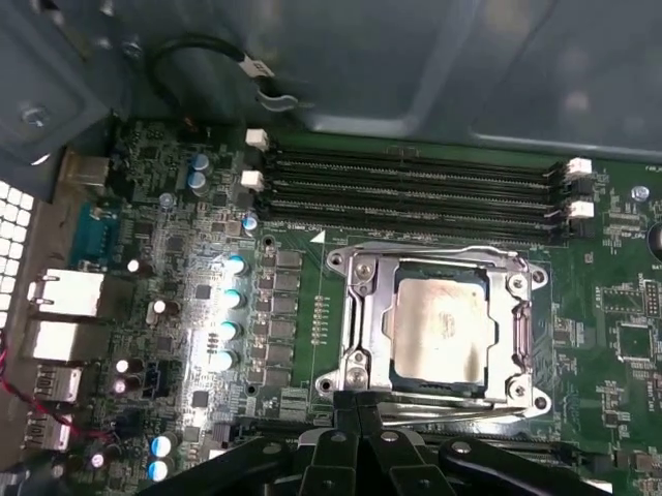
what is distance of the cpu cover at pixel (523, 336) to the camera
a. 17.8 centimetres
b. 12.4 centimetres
a.
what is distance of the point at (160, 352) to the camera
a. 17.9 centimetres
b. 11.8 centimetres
a.
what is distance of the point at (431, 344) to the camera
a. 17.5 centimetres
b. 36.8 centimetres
a.
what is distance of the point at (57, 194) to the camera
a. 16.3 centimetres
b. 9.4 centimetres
a.
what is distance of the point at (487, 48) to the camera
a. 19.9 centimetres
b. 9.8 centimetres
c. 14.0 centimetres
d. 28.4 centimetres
c.
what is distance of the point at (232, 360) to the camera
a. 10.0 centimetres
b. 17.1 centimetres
b.
